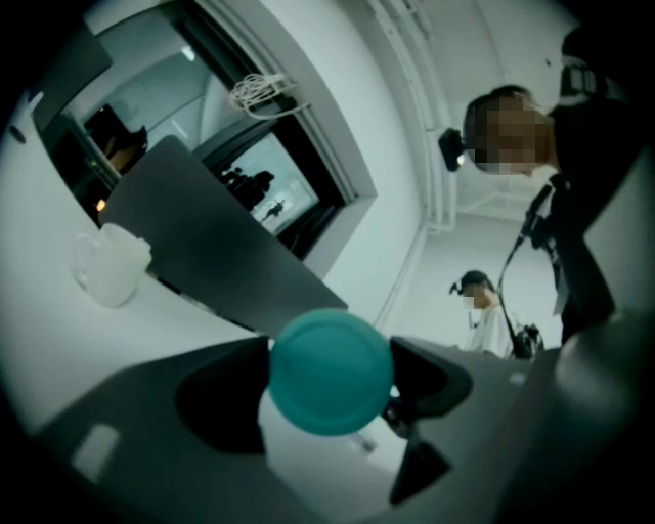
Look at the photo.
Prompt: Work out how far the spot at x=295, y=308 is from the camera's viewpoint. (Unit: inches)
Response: approximately 18.2 inches

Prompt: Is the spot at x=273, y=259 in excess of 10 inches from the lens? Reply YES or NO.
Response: YES

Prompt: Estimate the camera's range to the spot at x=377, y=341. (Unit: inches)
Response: approximately 3.9 inches

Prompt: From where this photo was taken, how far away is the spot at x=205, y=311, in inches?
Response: approximately 11.9 inches

